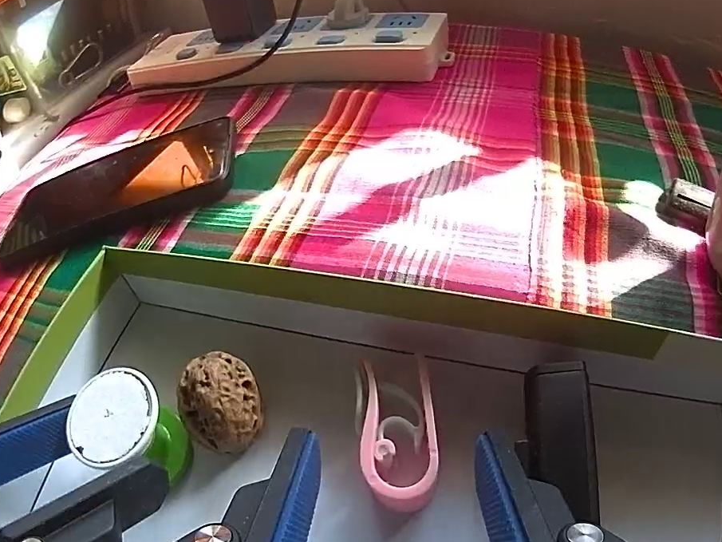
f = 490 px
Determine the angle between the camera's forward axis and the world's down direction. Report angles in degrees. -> 43
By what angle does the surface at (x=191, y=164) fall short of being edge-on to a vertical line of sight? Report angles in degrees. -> 89
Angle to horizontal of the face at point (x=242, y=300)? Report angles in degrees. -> 87
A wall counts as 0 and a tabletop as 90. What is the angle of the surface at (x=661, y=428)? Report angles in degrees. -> 86
